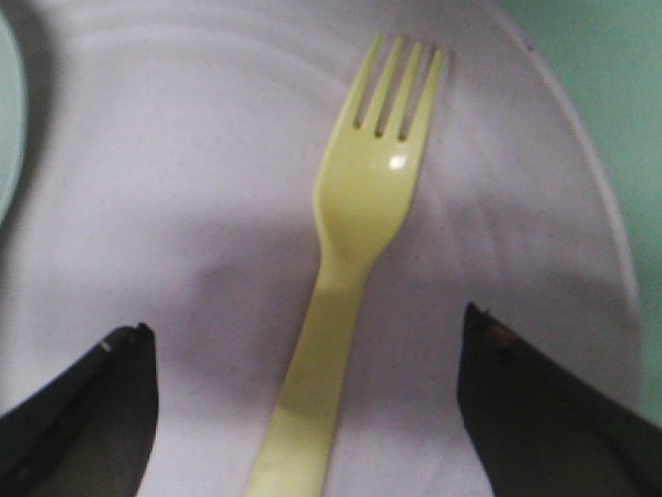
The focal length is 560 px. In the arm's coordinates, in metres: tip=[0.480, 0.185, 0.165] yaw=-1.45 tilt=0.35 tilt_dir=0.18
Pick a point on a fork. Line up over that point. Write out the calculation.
Fork: pixel (372, 158)
Where the gripper would land: (310, 328)
Gap right in the picture ≈ 0.016 m
Gap up in the picture ≈ 0.044 m
Picture right, in the arm's axes = (cos(yaw), sin(yaw)) = (cos(-1.45), sin(-1.45)) = (0.121, -0.993)
Picture up, in the arm's axes = (-sin(yaw), cos(yaw)) = (0.993, 0.121)
Move = gap right · picture right + gap up · picture up = 0.016 · (0.121, -0.993) + 0.044 · (0.993, 0.121) = (0.046, -0.011) m
Goal = tip + move = (0.480, 0.185) + (0.046, -0.011) = (0.526, 0.174) m
Length of the move = √(0.046² + (-0.011)²) = 0.047 m
Already lined up (within 0.02 m)? 0.047 ≥ 0.02, so no
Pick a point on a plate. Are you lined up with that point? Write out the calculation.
Plate: pixel (196, 75)
Where the gripper would land: (310, 328)
Gap right in the picture ≈ -0.030 m
Gap up in the picture ≈ 0.069 m
Picture right, in the arm's axes = (cos(yaw), sin(yaw)) = (cos(-1.45), sin(-1.45)) = (0.121, -0.993)
Picture up, in the arm's axes = (-sin(yaw), cos(yaw)) = (0.993, 0.121)
Move = gap right · picture right + gap up · picture up = -0.030 · (0.121, -0.993) + 0.069 · (0.993, 0.121) = (0.065, 0.038) m
Goal = tip + move = (0.480, 0.185) + (0.065, 0.038) = (0.545, 0.223) m
Length of the move = √(0.065² + 0.038²) = 0.075 m
Lined up (within 0.02 m)? 0.075 ≥ 0.02, so no
